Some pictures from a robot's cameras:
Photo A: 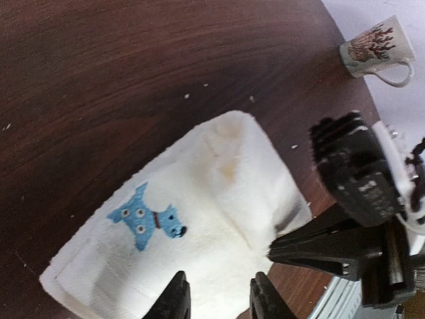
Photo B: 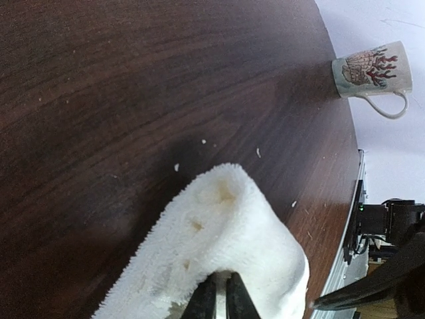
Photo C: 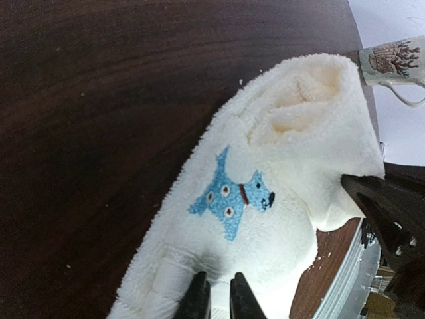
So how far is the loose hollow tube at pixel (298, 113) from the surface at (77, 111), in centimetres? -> 8.8
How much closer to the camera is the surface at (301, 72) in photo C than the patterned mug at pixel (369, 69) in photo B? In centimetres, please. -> 19.3
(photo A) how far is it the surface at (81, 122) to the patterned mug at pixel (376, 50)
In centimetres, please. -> 43.7
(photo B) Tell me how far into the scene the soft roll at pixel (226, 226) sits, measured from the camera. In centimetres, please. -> 8.0
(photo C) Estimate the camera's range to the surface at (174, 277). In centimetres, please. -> 7.8
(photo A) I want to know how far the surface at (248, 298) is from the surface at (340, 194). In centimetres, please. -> 13.6
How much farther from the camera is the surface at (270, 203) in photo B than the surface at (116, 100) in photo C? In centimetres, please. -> 8.5
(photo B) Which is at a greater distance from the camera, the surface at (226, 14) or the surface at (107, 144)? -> surface at (226, 14)
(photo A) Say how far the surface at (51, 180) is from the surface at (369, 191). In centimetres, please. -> 15.9
